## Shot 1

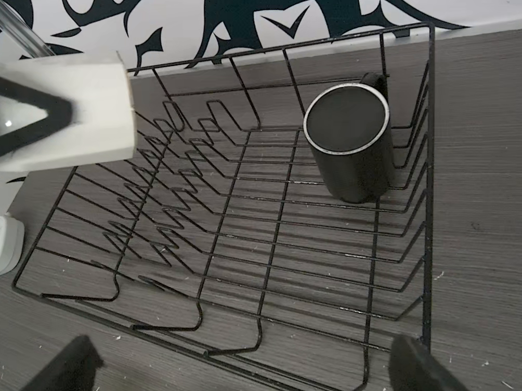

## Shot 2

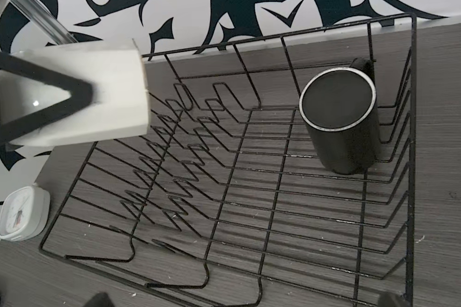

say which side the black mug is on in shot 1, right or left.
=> right
